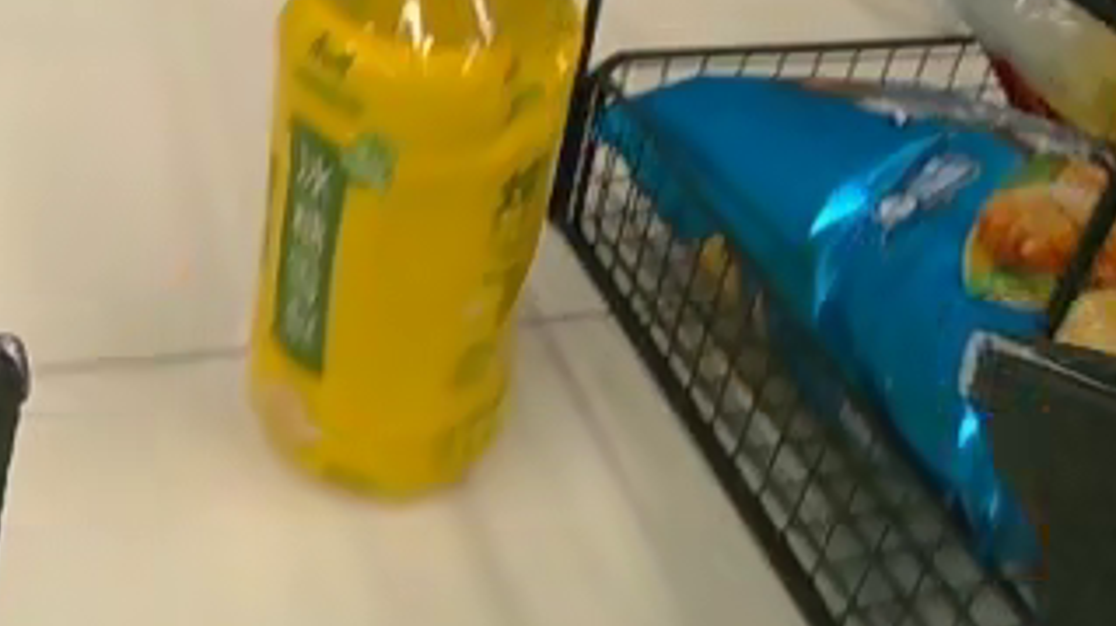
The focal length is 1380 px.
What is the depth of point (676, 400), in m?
0.354
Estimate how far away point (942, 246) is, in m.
0.280
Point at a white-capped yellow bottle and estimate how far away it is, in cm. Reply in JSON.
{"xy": [428, 43], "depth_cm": 25.5}
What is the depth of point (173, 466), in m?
0.322
